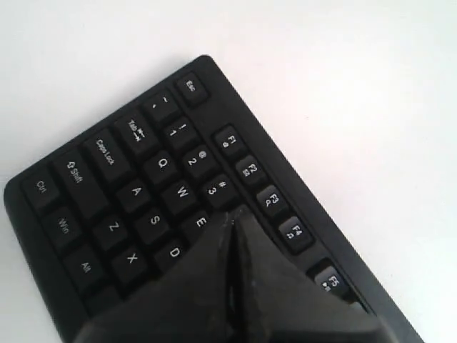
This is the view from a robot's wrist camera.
How much more forward travel do the fingers need to be level with the keyboard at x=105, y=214? No need to be exact.
=> 60 millimeters
Does the direction the gripper faces take it within 30 millimeters of the keyboard? True or false?
=> False
